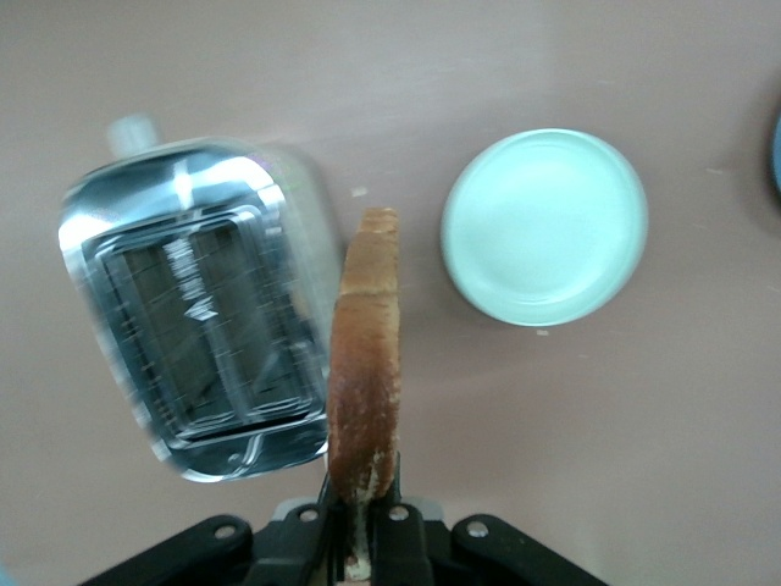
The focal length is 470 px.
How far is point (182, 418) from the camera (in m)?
0.352
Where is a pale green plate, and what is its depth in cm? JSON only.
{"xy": [546, 227], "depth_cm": 49.3}
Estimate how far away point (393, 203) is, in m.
0.491
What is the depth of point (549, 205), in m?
0.486
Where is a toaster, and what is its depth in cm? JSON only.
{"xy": [197, 343], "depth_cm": 34.0}
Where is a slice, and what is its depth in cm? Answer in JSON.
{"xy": [364, 354], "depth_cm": 11.2}
